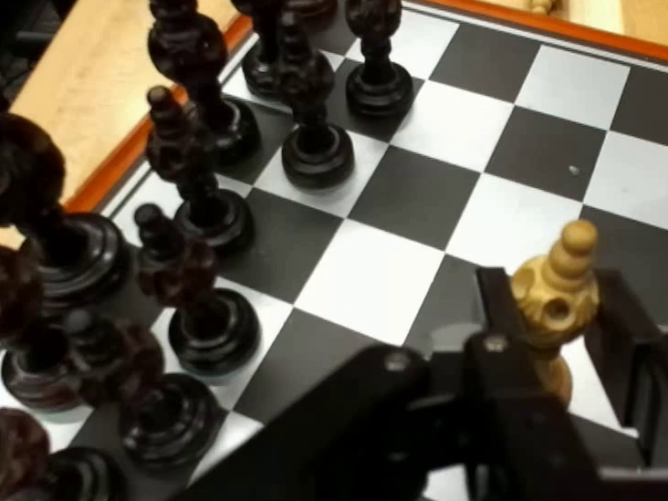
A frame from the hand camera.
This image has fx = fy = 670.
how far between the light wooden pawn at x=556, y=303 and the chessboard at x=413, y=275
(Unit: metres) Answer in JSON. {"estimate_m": 0.086}
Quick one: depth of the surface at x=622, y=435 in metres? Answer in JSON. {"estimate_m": 0.191}
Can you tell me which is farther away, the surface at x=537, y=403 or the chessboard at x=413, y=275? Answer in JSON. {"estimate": "chessboard at x=413, y=275"}
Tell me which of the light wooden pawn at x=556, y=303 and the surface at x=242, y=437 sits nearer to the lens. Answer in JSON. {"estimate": "light wooden pawn at x=556, y=303"}
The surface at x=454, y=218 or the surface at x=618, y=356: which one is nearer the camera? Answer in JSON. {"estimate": "surface at x=618, y=356"}
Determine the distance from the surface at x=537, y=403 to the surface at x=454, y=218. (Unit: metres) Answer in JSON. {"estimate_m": 0.150}
